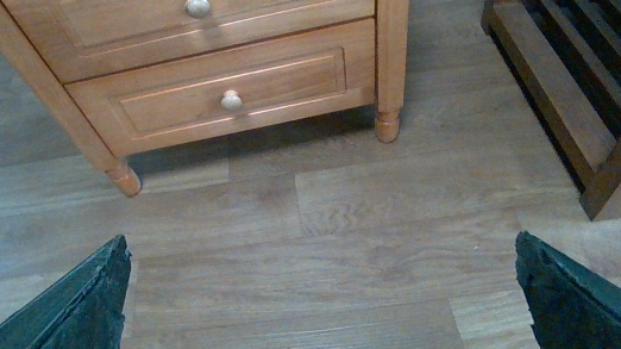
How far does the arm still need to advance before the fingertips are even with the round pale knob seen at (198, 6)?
~39.7cm
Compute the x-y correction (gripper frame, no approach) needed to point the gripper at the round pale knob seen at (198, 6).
Left 8.6cm and down 5.0cm
